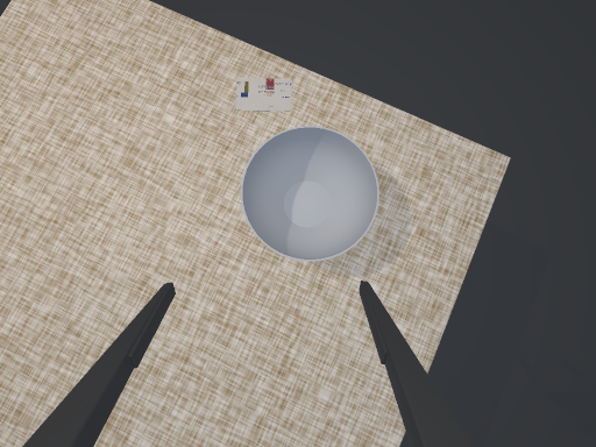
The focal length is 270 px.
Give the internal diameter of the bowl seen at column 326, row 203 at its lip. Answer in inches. 6.4
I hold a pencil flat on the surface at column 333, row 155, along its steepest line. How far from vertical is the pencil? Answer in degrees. 30
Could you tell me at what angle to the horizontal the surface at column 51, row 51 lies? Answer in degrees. 0
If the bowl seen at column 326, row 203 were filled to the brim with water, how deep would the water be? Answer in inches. 3.0
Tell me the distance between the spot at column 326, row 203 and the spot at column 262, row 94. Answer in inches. 7.8
